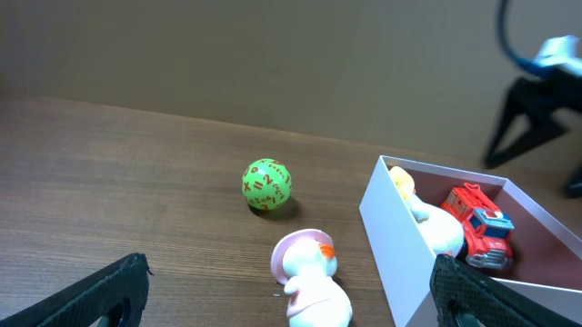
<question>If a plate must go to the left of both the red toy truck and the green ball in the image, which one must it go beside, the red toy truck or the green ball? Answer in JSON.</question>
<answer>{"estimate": "the green ball"}</answer>
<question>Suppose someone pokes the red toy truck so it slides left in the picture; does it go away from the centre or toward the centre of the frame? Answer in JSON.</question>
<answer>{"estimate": "toward the centre"}</answer>
